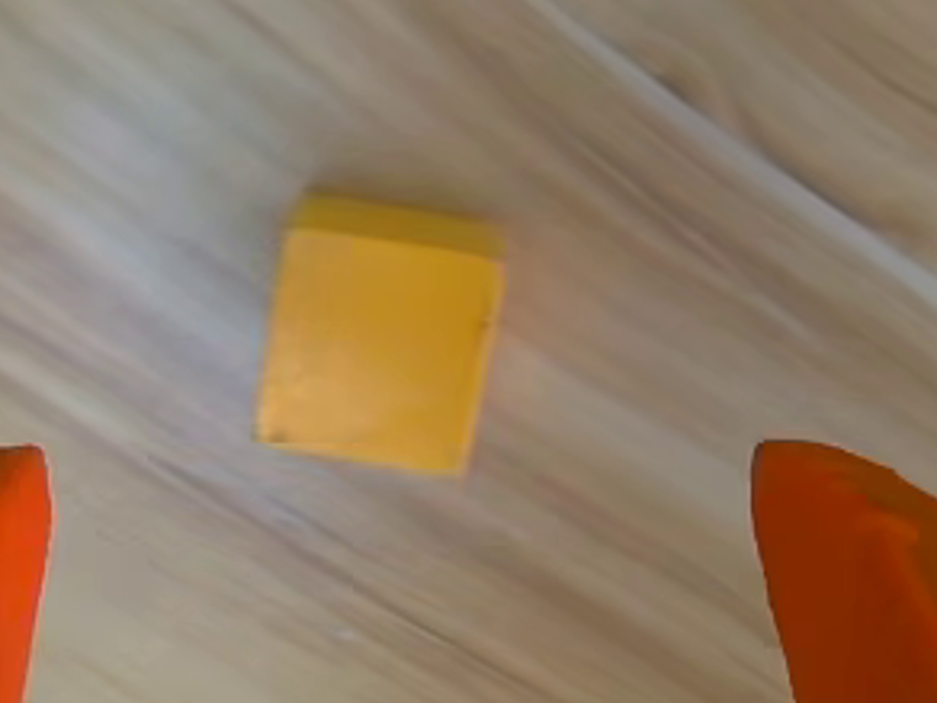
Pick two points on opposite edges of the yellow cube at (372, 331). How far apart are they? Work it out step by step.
True span ≈ 3.8 cm
Endpoints: (271, 314), (489, 351)
Span in the image = √((489 - 271)² + (351 - 314)²) = 221 px
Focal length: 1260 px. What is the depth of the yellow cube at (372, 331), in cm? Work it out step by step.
Distance from the camera = focal length × true span / span in the image = 1260 × 3.8 / 221 = 21.7 cm
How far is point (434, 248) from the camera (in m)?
0.21
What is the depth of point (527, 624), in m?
0.28
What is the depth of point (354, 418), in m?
0.22
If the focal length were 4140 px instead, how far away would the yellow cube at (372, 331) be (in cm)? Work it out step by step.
Distance from the camera = focal length × true span / span in the image = 4140 × 3.8 / 221 = 71.2 cm
